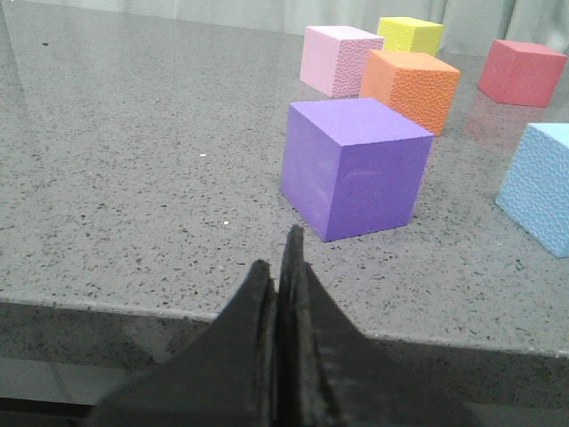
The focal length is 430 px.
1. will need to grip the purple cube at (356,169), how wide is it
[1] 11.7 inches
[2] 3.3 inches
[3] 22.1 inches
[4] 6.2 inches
[2] 3.3 inches
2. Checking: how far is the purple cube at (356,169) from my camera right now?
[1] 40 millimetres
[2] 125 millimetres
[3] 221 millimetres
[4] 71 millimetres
[3] 221 millimetres
